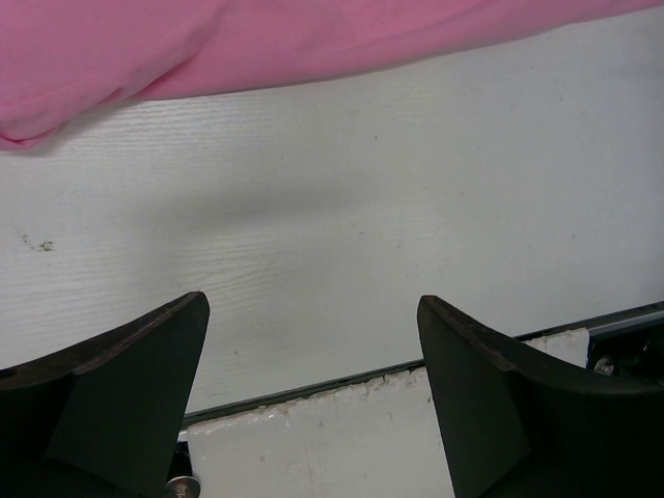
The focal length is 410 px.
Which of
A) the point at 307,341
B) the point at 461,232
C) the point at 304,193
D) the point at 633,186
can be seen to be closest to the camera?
the point at 304,193

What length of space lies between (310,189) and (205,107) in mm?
89

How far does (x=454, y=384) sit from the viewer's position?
0.358ft

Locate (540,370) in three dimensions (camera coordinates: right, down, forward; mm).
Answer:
(41, 22, 77)

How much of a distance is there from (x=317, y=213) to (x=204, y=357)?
0.135 m

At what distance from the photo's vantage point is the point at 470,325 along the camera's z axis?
0.109 metres

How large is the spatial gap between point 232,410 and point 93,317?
0.403 feet

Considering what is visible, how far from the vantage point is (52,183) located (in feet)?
0.794

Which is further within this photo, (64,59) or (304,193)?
(304,193)

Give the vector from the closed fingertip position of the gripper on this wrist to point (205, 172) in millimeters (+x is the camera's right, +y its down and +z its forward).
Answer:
(-76, -72, 120)

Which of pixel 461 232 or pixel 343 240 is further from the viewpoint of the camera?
pixel 461 232

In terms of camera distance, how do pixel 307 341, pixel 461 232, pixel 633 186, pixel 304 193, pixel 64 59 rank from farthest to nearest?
pixel 633 186, pixel 461 232, pixel 307 341, pixel 304 193, pixel 64 59

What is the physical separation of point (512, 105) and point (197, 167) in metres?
0.258

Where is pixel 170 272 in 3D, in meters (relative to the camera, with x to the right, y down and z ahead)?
(-0.107, 0.011, 0.276)

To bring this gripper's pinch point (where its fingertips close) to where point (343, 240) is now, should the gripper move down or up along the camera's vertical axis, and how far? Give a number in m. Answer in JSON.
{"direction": "up", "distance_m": 0.029}

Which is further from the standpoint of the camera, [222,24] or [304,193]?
[304,193]

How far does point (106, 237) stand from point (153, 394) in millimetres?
187

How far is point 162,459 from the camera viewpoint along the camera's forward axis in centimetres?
11.2

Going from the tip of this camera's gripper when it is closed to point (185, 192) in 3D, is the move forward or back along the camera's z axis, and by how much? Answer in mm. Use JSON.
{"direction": "forward", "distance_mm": 119}

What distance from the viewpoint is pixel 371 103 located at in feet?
0.974

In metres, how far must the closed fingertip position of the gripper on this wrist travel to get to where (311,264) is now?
0.160

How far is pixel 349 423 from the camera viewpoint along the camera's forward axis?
350 millimetres

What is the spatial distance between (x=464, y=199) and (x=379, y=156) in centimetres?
8.8

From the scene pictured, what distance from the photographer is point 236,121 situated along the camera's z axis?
0.883 feet

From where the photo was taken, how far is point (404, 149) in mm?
313

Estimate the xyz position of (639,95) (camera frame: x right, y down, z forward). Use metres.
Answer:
(0.295, -0.151, 0.379)

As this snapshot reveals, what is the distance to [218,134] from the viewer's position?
26.7 centimetres
